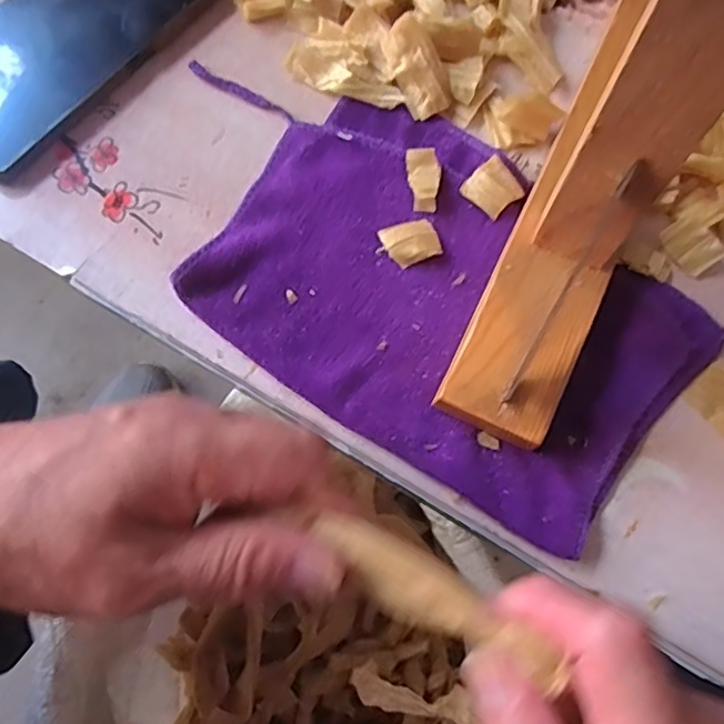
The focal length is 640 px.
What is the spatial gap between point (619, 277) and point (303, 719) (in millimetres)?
411

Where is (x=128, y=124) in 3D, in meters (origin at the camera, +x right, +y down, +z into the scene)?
(-0.118, -0.119, 0.321)

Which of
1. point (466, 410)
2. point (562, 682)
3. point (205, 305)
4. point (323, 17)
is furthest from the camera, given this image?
point (323, 17)

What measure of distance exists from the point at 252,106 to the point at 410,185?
0.093 meters

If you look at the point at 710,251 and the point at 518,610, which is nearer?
the point at 518,610

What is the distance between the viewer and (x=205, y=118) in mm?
322

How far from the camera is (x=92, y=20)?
33.1 centimetres

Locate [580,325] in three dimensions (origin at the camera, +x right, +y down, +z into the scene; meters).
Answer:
(0.093, -0.015, 0.272)

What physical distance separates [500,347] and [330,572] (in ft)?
0.398

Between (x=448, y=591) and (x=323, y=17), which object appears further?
(x=323, y=17)

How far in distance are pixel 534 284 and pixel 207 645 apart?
0.393 m

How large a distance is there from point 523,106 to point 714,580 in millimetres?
229

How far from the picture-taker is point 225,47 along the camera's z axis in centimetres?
33.5

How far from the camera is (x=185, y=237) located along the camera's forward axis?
1.003 ft

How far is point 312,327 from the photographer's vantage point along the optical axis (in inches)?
11.32

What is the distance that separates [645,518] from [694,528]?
0.070ft

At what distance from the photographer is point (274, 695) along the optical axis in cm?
49.8

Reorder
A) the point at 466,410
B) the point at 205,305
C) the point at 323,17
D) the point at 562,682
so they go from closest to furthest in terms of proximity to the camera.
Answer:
the point at 562,682, the point at 466,410, the point at 205,305, the point at 323,17

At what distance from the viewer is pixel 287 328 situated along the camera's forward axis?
0.287m

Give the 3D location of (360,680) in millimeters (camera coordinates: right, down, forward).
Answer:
(-1, 227, 456)

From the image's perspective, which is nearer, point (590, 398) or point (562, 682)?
point (562, 682)

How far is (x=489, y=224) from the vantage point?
11.94 inches

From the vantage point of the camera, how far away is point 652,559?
272mm
